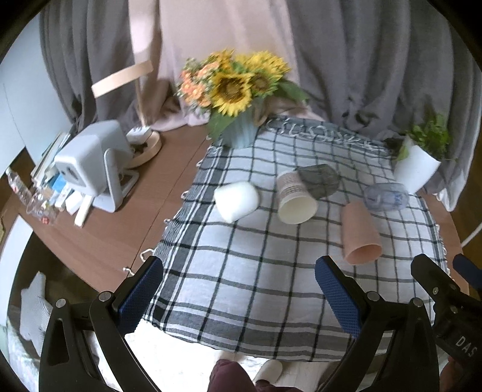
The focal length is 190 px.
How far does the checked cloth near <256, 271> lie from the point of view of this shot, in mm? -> 298 millimetres
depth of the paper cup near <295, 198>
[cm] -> 31.2 centimetres
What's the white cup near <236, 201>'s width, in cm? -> 8.2 centimetres
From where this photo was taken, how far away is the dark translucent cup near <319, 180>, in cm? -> 36.1 centimetres
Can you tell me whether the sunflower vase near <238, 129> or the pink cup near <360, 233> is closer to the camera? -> The pink cup
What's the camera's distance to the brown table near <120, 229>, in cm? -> 36.1 centimetres
